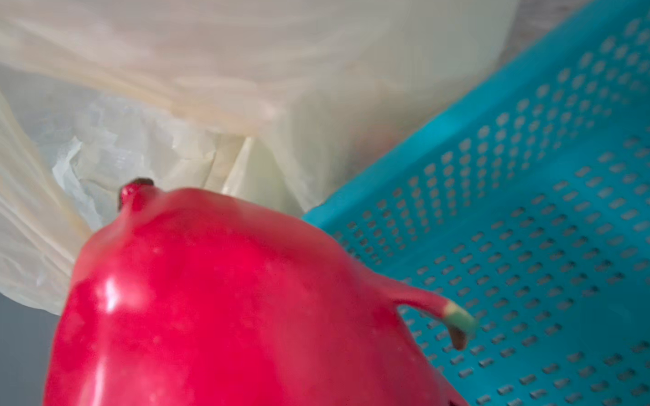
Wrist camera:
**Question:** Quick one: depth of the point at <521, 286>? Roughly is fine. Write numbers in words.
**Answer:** Twenty-four centimetres.

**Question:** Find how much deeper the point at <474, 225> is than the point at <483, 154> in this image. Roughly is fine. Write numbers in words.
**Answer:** Five centimetres.

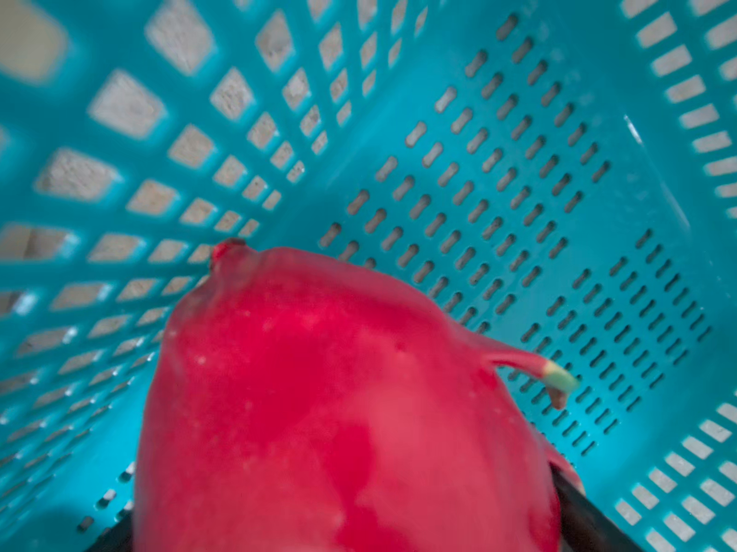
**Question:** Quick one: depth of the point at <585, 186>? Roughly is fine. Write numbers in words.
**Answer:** Thirteen centimetres.

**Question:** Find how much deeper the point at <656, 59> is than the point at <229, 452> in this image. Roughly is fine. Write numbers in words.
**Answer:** Six centimetres.

